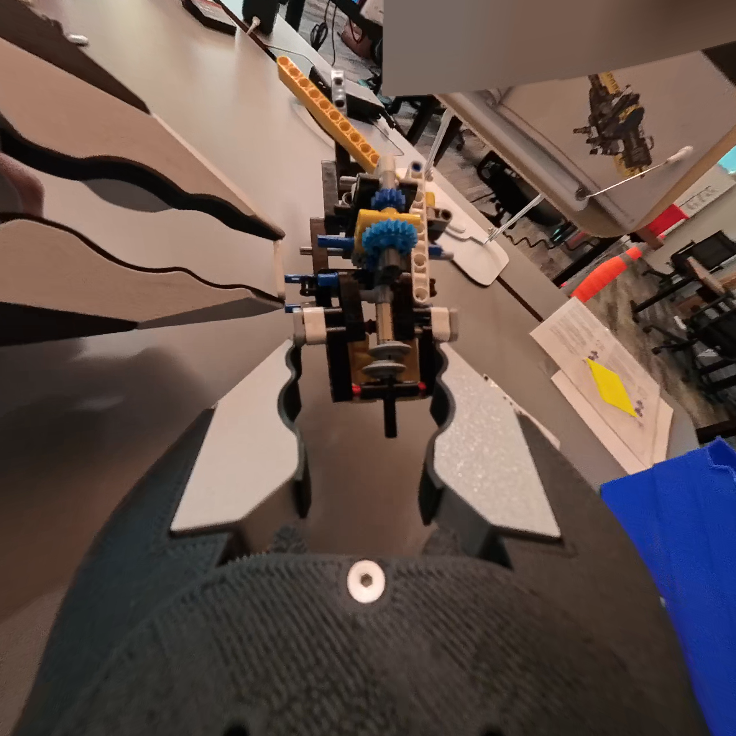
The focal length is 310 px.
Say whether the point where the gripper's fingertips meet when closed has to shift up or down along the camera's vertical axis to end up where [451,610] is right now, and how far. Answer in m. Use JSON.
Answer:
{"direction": "down", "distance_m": 0.051}

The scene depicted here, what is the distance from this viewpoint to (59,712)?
0.133 feet

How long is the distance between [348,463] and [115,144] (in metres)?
0.18

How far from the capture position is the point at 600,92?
28.2cm

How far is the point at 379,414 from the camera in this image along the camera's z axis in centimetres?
22.9

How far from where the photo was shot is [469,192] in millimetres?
2967

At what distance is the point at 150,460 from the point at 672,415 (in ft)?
2.35

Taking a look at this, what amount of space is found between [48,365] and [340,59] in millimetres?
4265

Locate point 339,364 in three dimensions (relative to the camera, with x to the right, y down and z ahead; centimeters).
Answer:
(-1.2, -0.1, 12.4)

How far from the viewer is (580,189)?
310 mm

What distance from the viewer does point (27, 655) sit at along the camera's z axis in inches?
4.15

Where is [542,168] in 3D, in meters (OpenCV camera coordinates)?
(0.177, -0.202, 0.312)

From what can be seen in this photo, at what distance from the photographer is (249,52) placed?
1.451ft

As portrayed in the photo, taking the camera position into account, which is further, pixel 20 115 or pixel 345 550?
pixel 345 550

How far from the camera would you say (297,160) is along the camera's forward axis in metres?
0.36

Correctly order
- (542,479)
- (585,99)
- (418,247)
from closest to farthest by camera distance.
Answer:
1. (542,479)
2. (418,247)
3. (585,99)

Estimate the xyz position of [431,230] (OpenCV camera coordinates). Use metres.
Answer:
(0.032, -0.070, 0.156)

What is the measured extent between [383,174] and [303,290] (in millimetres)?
61

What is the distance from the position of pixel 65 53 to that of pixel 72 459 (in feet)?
0.48

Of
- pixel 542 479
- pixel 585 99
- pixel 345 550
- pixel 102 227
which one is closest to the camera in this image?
pixel 542 479

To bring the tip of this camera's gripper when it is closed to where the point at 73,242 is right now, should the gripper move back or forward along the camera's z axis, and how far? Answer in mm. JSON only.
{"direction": "back", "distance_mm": 56}

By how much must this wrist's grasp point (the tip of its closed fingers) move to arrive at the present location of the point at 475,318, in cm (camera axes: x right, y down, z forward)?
(12.8, -4.4, 21.6)

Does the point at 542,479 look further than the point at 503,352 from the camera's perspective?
No

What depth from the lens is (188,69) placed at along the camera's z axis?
343 mm

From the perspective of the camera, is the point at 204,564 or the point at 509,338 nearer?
the point at 204,564

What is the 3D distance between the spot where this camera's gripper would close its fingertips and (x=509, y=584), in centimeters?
11.6

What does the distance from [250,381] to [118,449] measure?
0.314 ft
